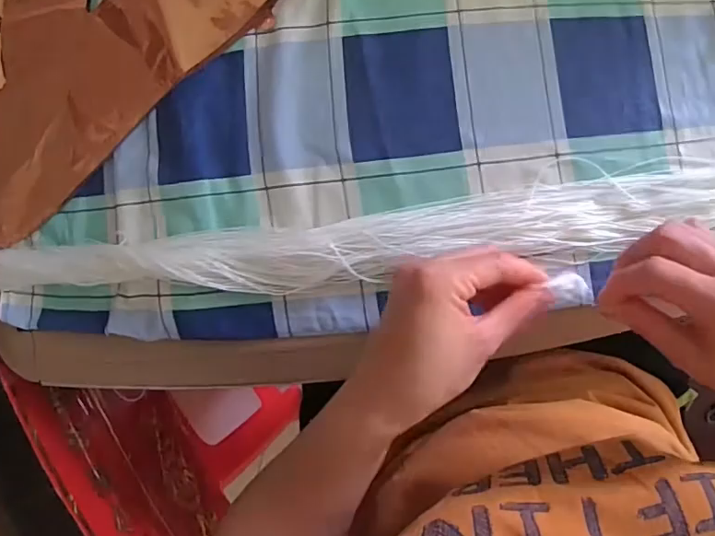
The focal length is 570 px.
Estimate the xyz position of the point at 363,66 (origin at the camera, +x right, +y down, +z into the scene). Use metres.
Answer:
(0.001, -0.137, 0.373)

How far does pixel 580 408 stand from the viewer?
392mm

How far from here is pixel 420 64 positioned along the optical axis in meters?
0.370

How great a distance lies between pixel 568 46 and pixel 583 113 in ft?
0.164

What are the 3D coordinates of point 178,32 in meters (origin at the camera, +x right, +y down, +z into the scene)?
(-0.137, -0.162, 0.373)

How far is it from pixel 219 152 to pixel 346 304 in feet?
0.449

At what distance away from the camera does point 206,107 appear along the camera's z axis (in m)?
0.383

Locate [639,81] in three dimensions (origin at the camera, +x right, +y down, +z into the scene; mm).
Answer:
(200, -132, 354)

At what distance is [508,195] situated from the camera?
36.7cm

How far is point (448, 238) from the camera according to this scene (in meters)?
0.367

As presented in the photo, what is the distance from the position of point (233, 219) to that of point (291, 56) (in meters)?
0.119

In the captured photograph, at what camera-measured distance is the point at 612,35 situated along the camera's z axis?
0.351 meters

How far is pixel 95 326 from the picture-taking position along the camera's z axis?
0.409 m

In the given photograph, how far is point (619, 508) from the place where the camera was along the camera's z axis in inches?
10.17

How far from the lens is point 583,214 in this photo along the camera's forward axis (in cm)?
36.2
